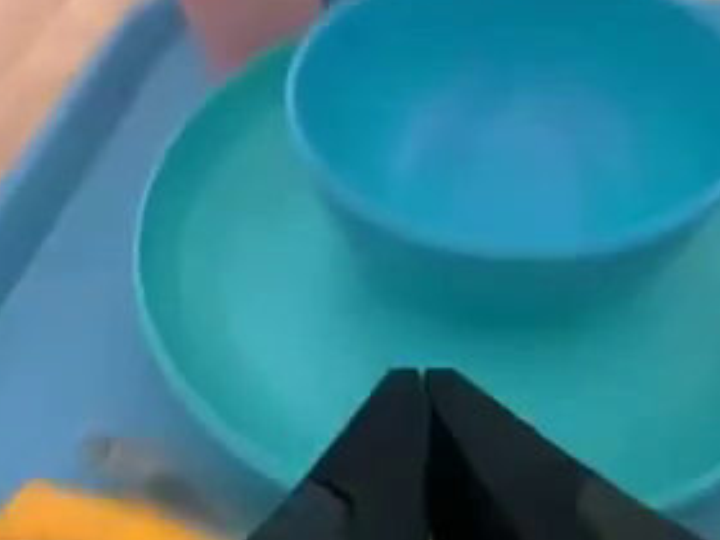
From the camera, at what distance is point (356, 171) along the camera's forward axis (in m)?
0.317

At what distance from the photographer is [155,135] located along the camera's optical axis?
39.7 cm

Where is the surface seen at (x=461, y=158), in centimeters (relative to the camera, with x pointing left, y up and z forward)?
(-4.0, 4.5, 33.5)

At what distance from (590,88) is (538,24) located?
0.032 meters

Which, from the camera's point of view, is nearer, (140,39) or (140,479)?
(140,479)

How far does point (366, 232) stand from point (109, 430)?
12.1 cm

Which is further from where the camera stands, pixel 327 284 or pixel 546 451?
pixel 327 284

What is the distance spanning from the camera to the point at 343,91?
0.311 metres

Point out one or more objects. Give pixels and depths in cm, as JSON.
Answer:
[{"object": "tray", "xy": [21, 294], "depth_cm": 33.9}]

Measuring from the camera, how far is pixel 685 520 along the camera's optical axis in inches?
10.27

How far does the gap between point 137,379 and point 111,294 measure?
4.5 centimetres

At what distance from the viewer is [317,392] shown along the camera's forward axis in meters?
0.295

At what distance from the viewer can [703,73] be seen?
0.287m

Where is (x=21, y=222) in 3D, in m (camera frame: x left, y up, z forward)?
(0.145, 0.020, 0.351)

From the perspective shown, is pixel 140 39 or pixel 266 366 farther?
pixel 140 39

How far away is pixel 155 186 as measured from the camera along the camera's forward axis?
12.75 inches

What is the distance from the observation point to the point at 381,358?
0.992 ft

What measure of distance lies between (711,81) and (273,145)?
0.578 feet
